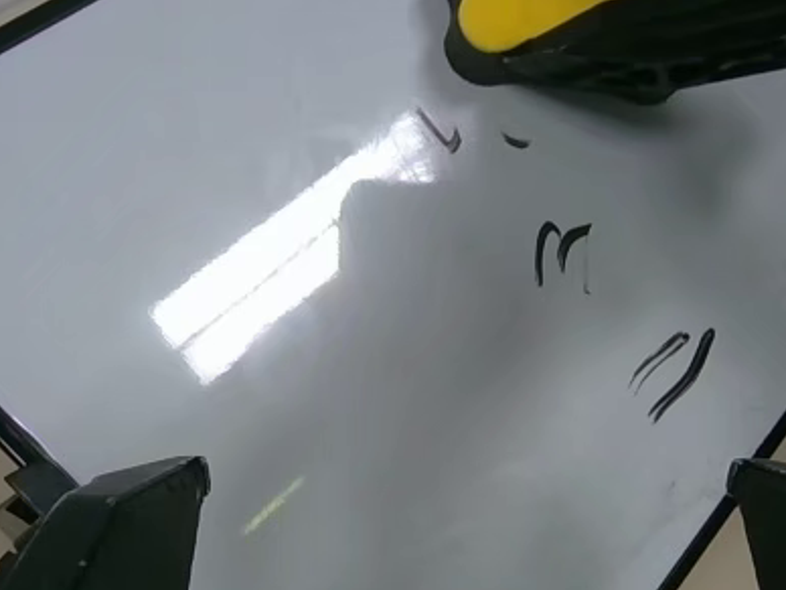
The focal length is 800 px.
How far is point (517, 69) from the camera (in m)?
0.19
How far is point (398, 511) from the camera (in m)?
0.17
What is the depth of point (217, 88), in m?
0.17
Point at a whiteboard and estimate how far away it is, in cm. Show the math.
Pixel: (219, 222)
Endpoints: (38, 35), (719, 518)
Size in the image = sqrt((719 - 38)^2 + (518 - 35)^2) = 835 px
Actual size: about 18.4 cm
Depth = focal length * actual size / size in the image = 800 * 18.4 / 835 = 17.6 cm
